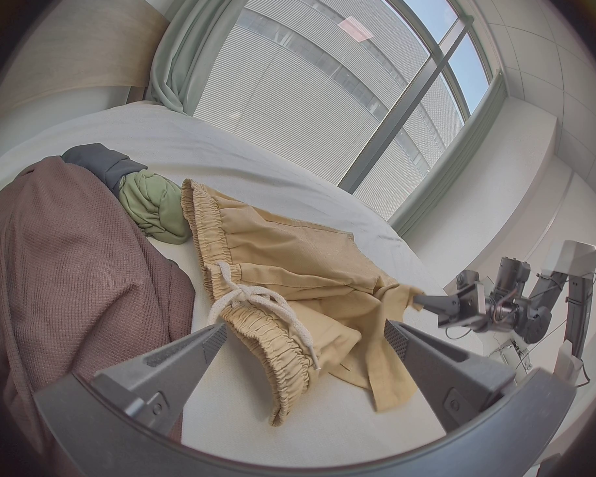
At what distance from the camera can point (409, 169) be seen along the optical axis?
1.430 meters

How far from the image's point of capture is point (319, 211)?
22.34 inches

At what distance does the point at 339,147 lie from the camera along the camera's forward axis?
4.115 ft

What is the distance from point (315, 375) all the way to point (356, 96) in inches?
60.63

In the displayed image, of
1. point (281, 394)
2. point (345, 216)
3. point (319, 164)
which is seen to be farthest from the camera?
point (319, 164)

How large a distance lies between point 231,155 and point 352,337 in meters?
0.619

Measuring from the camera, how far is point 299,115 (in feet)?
3.340

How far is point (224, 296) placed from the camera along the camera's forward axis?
0.418ft

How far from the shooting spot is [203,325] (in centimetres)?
14.5

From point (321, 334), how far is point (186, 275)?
0.518 ft

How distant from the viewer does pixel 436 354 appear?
0.045m

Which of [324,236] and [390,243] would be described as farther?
[390,243]

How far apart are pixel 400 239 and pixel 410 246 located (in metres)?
0.951

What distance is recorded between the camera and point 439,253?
155.0 centimetres

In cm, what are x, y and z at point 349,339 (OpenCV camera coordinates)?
(5.4, 10.7, 15.8)

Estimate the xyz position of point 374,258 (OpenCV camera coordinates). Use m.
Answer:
(0.249, 0.064, 0.518)

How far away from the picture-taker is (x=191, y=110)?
751 millimetres

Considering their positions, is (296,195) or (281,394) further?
(296,195)

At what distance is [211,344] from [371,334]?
20.2 cm

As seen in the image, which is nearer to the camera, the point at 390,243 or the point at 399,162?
the point at 390,243

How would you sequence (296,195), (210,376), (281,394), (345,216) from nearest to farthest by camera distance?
(281,394) → (210,376) → (296,195) → (345,216)

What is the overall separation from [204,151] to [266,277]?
1.612 ft

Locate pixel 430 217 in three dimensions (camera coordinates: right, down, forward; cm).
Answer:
(157.4, -25.7, 168.8)
